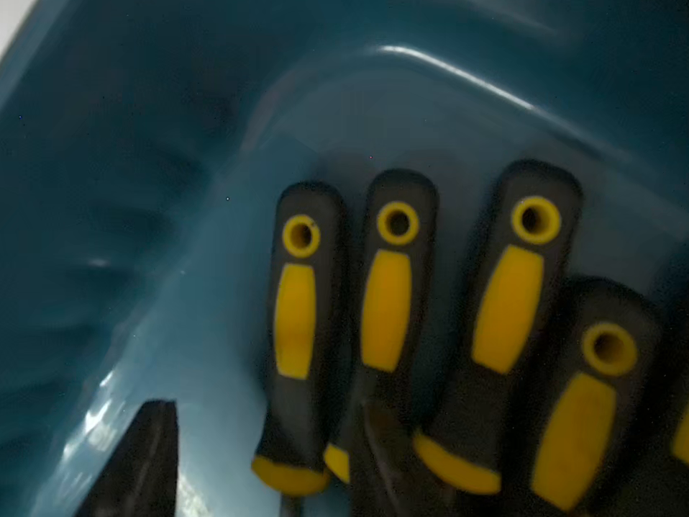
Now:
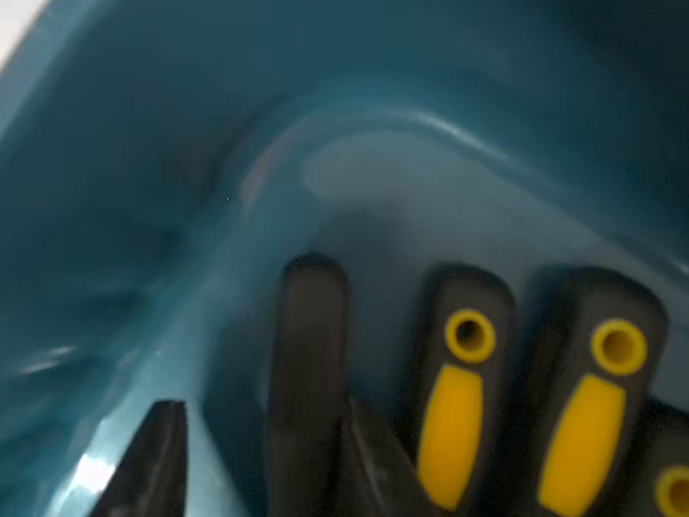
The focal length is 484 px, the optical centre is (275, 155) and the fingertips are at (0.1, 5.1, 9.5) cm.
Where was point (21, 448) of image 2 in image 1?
[67, 347]
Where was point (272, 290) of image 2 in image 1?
[278, 213]
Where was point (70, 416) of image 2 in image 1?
[107, 324]
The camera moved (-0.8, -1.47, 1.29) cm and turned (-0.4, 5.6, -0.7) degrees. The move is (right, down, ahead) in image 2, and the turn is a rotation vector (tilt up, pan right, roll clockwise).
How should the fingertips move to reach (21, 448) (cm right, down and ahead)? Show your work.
Same point in image 1: (67, 347)
Lens distortion: small
Corrected for the turn = (67, 347) rotated by (0.4, -5.6, 0.7) degrees = (7, 349)
Shift in y = 349 - 448 = -99 px
Pixels from centre = 349 - 155 = 194 px
Depth = (focal length * move down - pixels from centre * move ahead) / shift = (484 * (-1.47) - 194 * 1.29) / (-99) = (-711.48 - 250.26) / (-99) = -961.74 / (-99) = 9.7 cm
Right of the camera ≈ -5.1 cm
Down from the camera ≈ 5.5 cm
From the fingertips = (right, down, depth) - fingertips = (-5.1, 5.5, 9.7) - (0.1, 5.1, 9.5) = (-5.2, 0.4, 0.2) cm
Between the fingers? no
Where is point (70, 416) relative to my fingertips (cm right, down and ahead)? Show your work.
Same point in image 1: (107, 324)
Lens distortion: small
Corrected for the turn = (107, 324) rotated by (0.4, -5.6, 0.7) degrees = (50, 325)
Shift in y = 325 - 416 = -91 px
Pixels from centre = 325 - 155 = 170 px
Depth = (focal length * move down - pixels from centre * move ahead) / shift = (484 * (-1.47) - 170 * 1.29) / (-91) = (-711.48 - 219.3) / (-91) = -930.78 / (-91) = 10.2 cm
Right of the camera ≈ -4.3 cm
Down from the camera ≈ 5.1 cm
From the fingertips = (right, down, depth) - fingertips = (-4.3, 5.1, 10.2) - (0.1, 5.1, 9.5) = (-4.4, 0.0, 0.7) cm
Between the fingers? maybe
